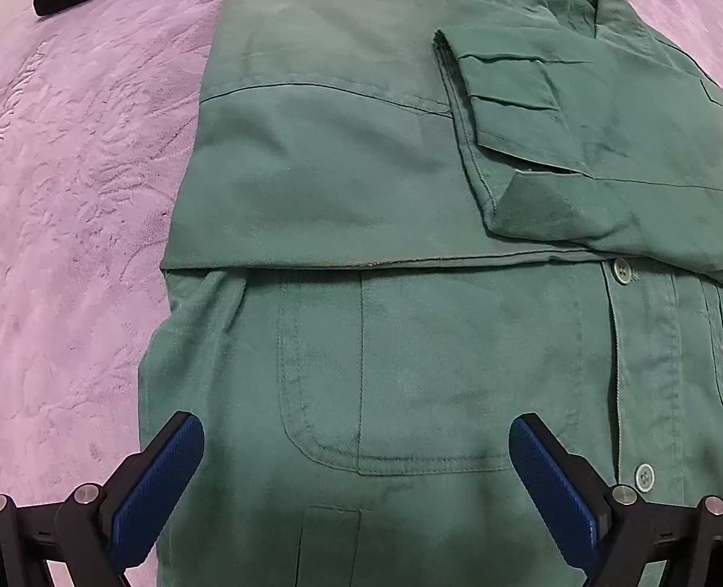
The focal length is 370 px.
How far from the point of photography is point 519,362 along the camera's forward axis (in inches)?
5.90

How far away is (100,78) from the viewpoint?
0.187 meters

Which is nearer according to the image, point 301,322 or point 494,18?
point 301,322

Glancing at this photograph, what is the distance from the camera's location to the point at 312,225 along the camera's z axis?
154 mm

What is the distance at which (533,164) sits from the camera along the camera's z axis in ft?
0.562

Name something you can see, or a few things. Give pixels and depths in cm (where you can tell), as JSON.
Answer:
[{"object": "purple bedspread", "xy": [21, 199]}, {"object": "green button-up shirt", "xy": [412, 259], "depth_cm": 15.6}]

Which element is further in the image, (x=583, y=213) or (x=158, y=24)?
(x=158, y=24)

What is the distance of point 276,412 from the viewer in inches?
5.54

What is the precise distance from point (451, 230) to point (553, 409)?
0.304ft

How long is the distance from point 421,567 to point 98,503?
0.127 m

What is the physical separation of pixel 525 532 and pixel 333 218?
16.3 centimetres

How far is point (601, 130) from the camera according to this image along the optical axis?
175 millimetres

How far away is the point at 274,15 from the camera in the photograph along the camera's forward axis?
16.8 cm

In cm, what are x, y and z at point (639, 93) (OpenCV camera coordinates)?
(19.6, -14.3, 17.8)

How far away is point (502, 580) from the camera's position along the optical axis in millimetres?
120

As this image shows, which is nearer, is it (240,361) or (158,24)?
(240,361)

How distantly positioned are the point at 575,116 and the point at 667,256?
97mm

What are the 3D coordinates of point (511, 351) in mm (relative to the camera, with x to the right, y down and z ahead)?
(65, 25, 151)
